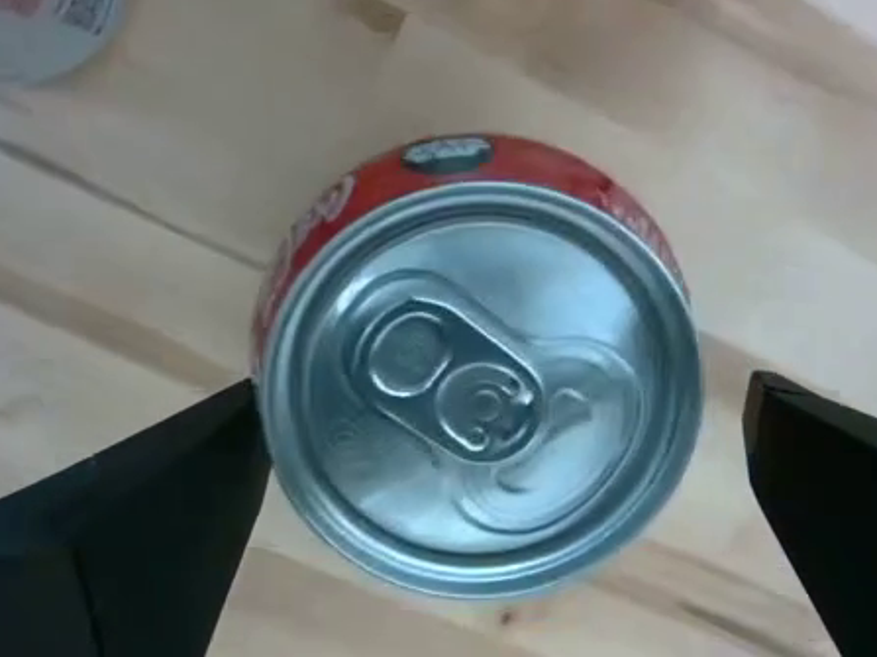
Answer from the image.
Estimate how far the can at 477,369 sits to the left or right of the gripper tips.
The side offset from the fingertips to the can at 477,369 works out to 8 millimeters to the left.
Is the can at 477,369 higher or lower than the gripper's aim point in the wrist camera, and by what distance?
On the wrist cam picture, the can at 477,369 is away from where the fingers aim, vertically, by 13 millimeters up.
